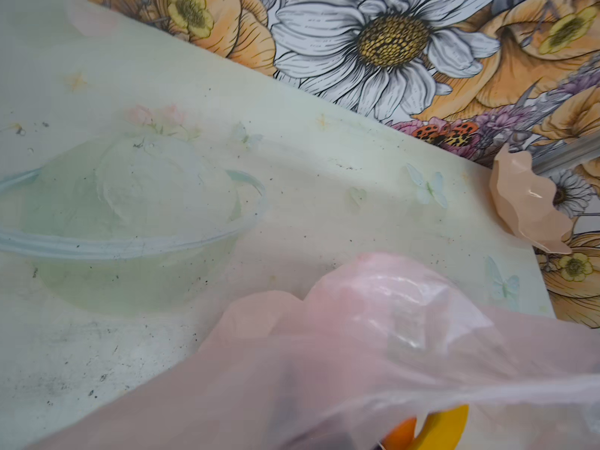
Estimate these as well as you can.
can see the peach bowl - yes
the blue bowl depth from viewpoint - no blue bowl in this image
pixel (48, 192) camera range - 24.9 cm
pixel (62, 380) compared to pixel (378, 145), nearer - pixel (62, 380)
